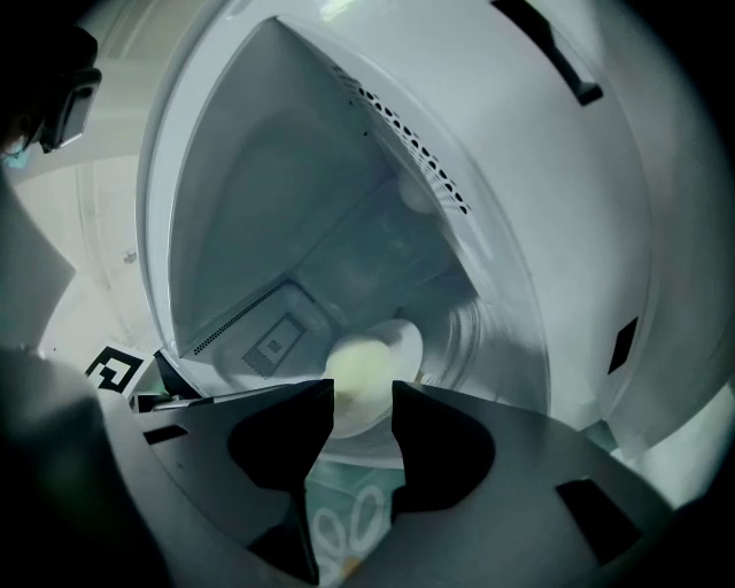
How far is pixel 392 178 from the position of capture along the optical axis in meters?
0.23

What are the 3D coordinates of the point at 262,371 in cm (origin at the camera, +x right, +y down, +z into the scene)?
(-16.7, 12.1, 24.4)

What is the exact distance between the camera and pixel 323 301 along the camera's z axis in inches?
14.91

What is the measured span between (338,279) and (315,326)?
0.378 feet

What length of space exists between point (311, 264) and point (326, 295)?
2.90 inches

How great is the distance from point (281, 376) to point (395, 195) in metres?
0.34

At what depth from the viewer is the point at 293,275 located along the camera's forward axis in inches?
13.91

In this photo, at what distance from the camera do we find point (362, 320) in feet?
1.15

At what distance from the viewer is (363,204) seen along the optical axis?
0.847 feet

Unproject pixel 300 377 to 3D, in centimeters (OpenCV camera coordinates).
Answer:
(-11.3, 14.0, 27.5)

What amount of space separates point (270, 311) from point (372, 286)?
200 millimetres

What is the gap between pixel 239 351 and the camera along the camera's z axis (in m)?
0.23

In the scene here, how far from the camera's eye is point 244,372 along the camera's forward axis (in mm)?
220

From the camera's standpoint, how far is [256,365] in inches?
9.48

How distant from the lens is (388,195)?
24.2 cm

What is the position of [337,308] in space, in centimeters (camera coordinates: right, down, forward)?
(-6.3, 2.6, 37.8)
